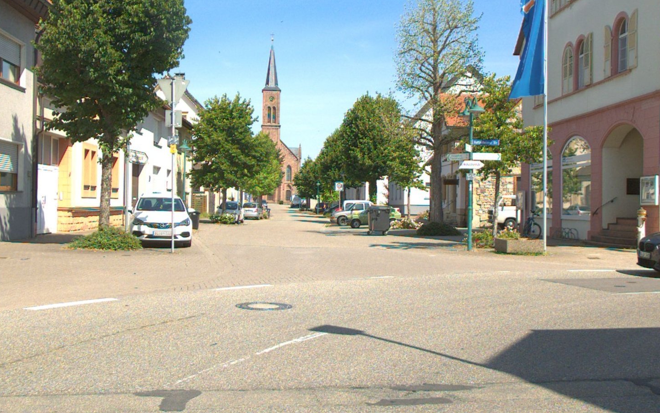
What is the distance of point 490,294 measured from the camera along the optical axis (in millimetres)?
11879

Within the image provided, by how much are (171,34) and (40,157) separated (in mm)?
9079

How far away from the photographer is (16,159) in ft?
73.2

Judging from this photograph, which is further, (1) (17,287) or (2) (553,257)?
(2) (553,257)

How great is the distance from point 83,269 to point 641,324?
982cm

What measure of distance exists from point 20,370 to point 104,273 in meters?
7.46

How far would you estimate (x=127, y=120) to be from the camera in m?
19.6

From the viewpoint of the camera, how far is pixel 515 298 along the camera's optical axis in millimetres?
11442

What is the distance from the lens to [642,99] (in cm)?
2378

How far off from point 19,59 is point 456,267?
1487 cm

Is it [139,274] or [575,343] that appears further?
[139,274]

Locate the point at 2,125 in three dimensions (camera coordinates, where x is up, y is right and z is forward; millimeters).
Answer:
(2225, -9421, 20720)

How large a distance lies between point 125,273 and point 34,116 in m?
11.8

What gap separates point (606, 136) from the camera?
87.1ft

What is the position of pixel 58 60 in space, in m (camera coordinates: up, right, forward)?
(3.46, -6.79, 18.01)

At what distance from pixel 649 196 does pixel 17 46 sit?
65.8 ft

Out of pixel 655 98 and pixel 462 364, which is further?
pixel 655 98

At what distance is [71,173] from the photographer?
27456 millimetres

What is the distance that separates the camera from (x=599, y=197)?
27.0 m

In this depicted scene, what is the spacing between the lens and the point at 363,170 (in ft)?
189

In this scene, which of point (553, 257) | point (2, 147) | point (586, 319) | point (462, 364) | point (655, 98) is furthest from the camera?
point (655, 98)

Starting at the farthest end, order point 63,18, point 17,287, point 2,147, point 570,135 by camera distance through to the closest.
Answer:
point 570,135
point 2,147
point 63,18
point 17,287

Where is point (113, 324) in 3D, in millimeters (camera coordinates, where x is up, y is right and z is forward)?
(-1283, -2477, 8326)
